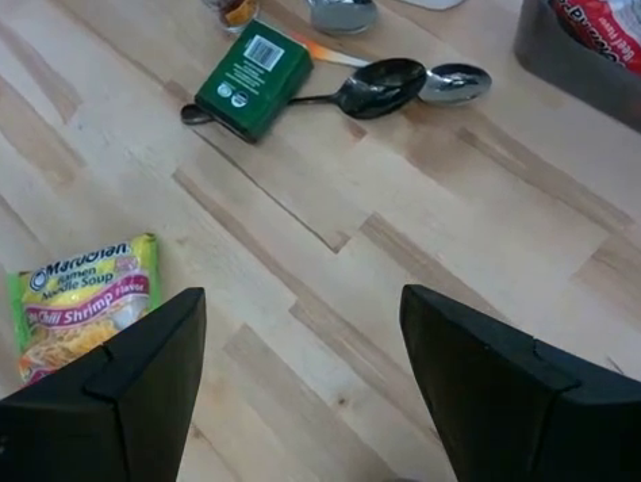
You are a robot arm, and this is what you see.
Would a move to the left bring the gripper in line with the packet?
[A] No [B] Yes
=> B
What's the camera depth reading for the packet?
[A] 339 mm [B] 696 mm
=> A
